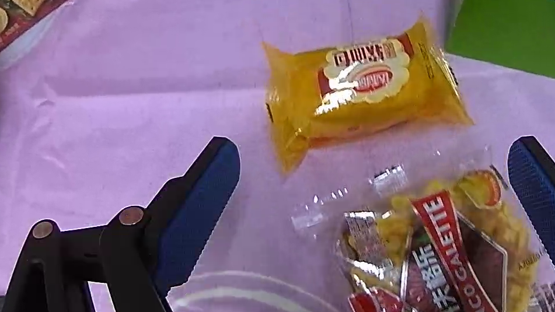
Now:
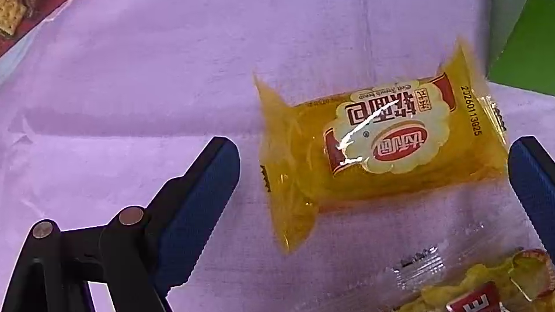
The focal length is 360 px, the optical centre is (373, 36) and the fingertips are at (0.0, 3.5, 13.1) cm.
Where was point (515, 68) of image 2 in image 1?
[467, 41]
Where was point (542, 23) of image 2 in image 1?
[485, 2]
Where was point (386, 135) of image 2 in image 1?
[362, 74]
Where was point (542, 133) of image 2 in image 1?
[493, 94]
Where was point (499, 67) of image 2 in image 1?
[454, 40]
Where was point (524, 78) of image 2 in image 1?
[476, 50]
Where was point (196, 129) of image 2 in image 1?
[207, 86]
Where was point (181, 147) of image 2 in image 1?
[193, 103]
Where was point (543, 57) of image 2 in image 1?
[490, 31]
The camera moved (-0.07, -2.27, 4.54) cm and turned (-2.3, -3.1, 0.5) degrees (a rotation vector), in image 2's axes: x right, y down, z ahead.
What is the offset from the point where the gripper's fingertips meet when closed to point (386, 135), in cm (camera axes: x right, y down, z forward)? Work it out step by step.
In image 1: (362, 74)
Lens distortion: small
With the camera's turn undone = (362, 74) rotated by (2.3, 3.1, -0.5) degrees = (382, 59)
Shift in y = 59 - 135 = -76 px
Pixels from centre = 59 - 36 = 23 px
Depth = (focal length * move down - pixels from centre * move ahead) / shift = (360 * (-2.27) - 23 * 4.54) / (-76) = (-817.2 - 104.42) / (-76) = -921.62 / (-76) = 12.1 cm
Right of the camera = (x - centre x) * depth / focal length = (386 - 373) * 12.1 / 360 = 0.4 cm
Down from the camera = (y - centre y) * depth / focal length = (135 - 36) * 12.1 / 360 = 3.3 cm
Offset = (right, down, depth) - fingertips = (0.4, 3.3, 12.1) - (0.0, 3.5, 13.1) = (0.4, -0.2, -1.0) cm
Between the fingers? yes
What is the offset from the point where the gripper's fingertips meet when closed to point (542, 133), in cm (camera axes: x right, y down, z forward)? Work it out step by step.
In image 1: (493, 94)
Lens distortion: too large to triangulate
Estimated depth ~ 16.4 cm
Right of the camera ~ 8.6 cm
Down from the camera ~ 4.9 cm
Offset = (right, down, depth) - fingertips = (8.6, 4.9, 16.4) - (0.0, 3.5, 13.1) = (8.6, 1.4, 3.3) cm
Between the fingers? no
